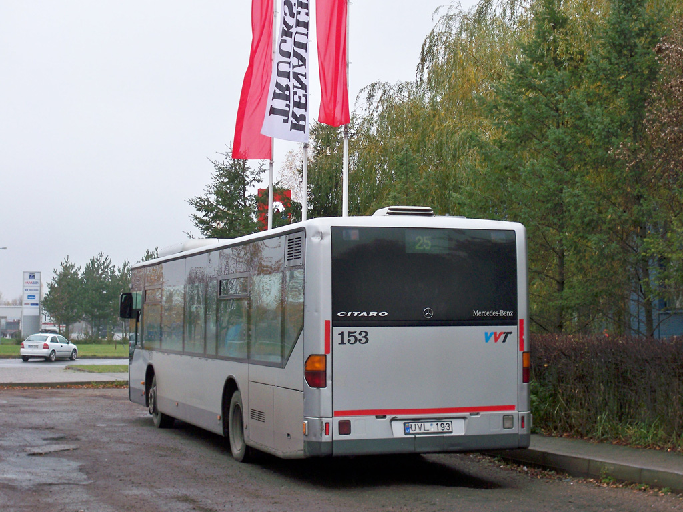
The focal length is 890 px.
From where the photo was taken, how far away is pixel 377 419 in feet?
28.8

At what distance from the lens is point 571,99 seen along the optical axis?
44.9 feet

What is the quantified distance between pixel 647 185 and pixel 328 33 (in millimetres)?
8876

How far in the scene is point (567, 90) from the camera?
14.7 meters

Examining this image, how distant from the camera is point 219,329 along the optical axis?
11602 mm

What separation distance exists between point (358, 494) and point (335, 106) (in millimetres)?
12203

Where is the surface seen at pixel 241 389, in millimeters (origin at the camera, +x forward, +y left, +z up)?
(10672, 1210, -1612)

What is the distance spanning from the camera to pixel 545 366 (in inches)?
475

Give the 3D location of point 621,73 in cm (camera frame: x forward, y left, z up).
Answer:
(1385, -438, 286)

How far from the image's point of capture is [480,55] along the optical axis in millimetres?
22734

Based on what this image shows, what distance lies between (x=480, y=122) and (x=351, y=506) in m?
15.6

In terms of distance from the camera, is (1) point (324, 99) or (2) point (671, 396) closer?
(2) point (671, 396)

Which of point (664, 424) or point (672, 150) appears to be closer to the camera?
point (664, 424)

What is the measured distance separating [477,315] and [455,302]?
0.89 ft

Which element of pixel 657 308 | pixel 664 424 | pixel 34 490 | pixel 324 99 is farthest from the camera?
pixel 324 99

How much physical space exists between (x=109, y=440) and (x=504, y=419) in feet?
21.1

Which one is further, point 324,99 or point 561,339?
point 324,99

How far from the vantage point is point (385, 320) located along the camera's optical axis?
8914 millimetres

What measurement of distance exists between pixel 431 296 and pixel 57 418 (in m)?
9.62

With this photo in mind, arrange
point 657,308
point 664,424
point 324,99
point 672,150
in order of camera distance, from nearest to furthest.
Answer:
point 664,424 → point 672,150 → point 657,308 → point 324,99

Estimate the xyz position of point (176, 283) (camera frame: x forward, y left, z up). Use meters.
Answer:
(13.84, 2.58, -0.42)

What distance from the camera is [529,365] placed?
9.36 metres

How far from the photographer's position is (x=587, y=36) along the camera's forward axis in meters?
17.8
